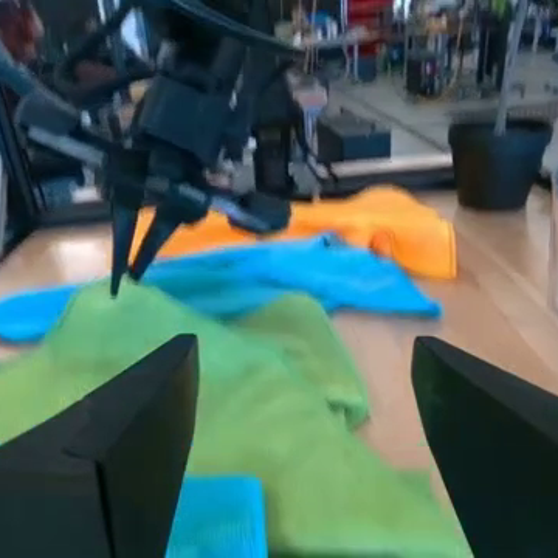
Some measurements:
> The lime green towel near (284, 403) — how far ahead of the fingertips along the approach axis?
18.6 cm
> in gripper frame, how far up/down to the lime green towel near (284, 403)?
down: 13.6 cm
